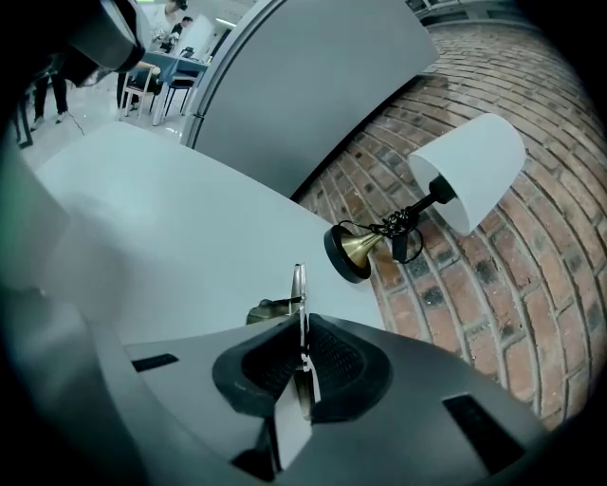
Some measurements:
Which has more distance from the camera: pixel (225, 321) or pixel (266, 118)? Answer in JSON.
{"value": "pixel (266, 118)"}
Is pixel (259, 241) or is pixel (281, 151) the farther one from the camera? Answer in JSON.
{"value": "pixel (281, 151)"}
Depth to pixel (374, 226), please. Measure in cm. Answer in JSON.
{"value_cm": 25.8}
